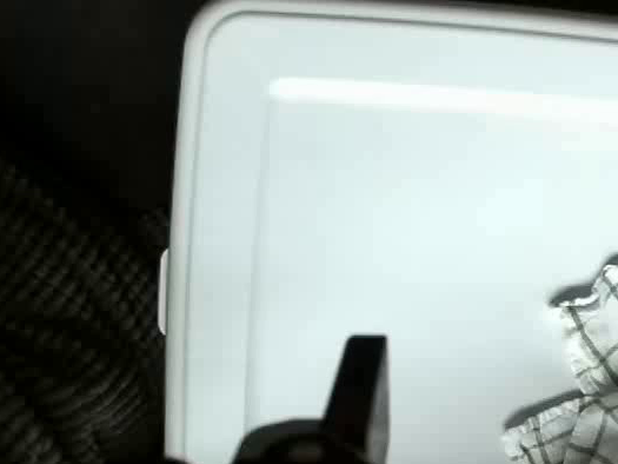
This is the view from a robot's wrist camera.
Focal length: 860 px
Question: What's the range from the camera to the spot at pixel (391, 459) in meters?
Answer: around 0.633m

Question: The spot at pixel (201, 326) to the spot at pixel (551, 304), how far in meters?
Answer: around 0.251m

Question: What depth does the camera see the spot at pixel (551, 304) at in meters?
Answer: around 0.606m

